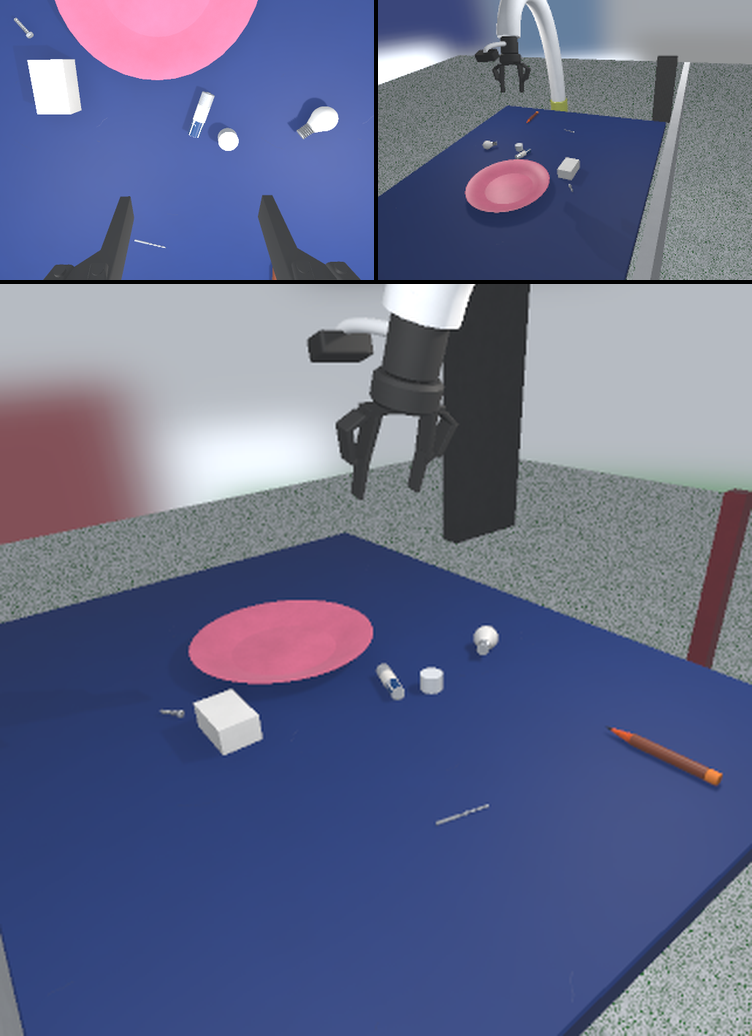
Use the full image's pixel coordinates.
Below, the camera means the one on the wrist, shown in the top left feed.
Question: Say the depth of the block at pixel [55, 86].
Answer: I'd say 35.5 centimeters.

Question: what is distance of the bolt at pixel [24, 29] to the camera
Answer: The bolt at pixel [24, 29] sits about 36.2 centimeters away.

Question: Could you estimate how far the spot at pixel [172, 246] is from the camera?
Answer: I'd say 45.6 centimeters.

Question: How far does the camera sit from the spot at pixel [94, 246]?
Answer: Around 46.9 centimeters.

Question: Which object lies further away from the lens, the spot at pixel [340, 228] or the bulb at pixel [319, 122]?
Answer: My answer is the spot at pixel [340, 228].

